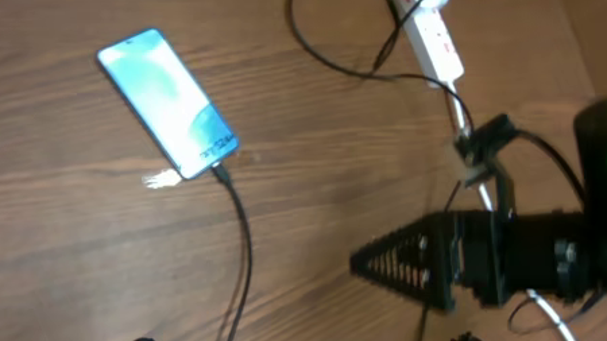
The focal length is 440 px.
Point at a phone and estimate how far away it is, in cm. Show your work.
Position in the image: (140, 64)
Opposite edges: (124, 39), (213, 163)
Apparent span = √((213 − 124)² + (163 − 39)²) = 153 px
Actual span ≈ 15.6 cm
Depth = focal length × actual span / apparent span = 440 × 15.6 / 153 = 44.9 cm
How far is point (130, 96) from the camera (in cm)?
44.0
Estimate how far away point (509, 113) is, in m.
0.715
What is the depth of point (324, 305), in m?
0.493
